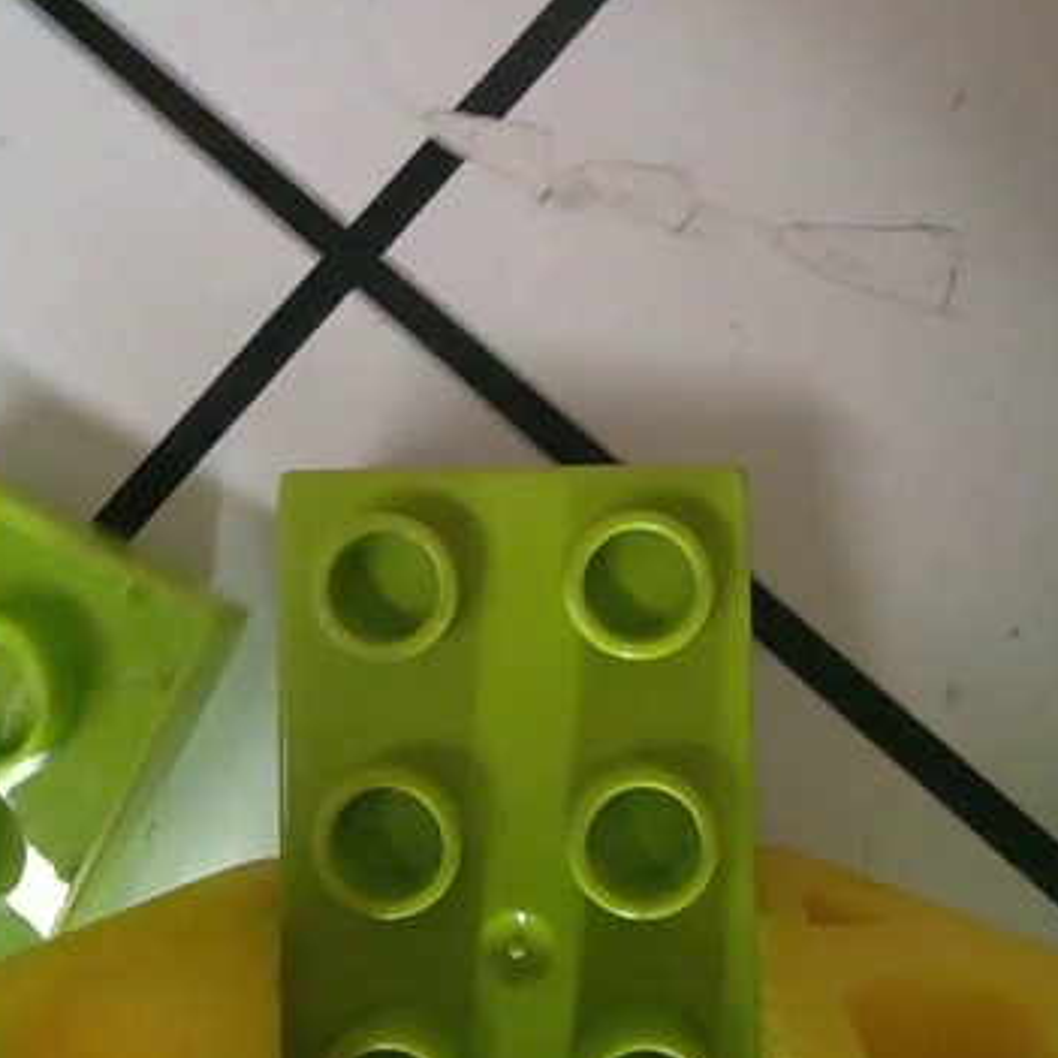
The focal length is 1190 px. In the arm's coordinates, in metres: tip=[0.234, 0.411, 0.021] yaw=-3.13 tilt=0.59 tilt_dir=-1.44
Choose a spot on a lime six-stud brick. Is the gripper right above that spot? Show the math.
Lime six-stud brick: at (513, 806)
Where the gripper would land: (513, 925)
Offset right in the image ≈ 0.001 m
Offset up in the image ≈ 0.011 m
Image right, in the arm's axes = (cos(yaw), sin(yaw)) = (cos(-3.13), sin(-3.13)) = (-1.000, -0.012)
Image up, in the arm's axes = (-sin(yaw), cos(yaw)) = (0.012, -1.000)
Move = offset right · image right + offset up · image up = 0.001 · (-1.000, -0.012) + 0.011 · (0.012, -1.000) = (-0.001, -0.011) m
Target = tip + move = (0.234, 0.411) + (-0.001, -0.011) = (0.233, 0.400) m
Length of the move = √((-0.001)² + (-0.011)²) = 0.011 m
Lined up (within 0.02 m)? 0.011 < 0.02, so yes
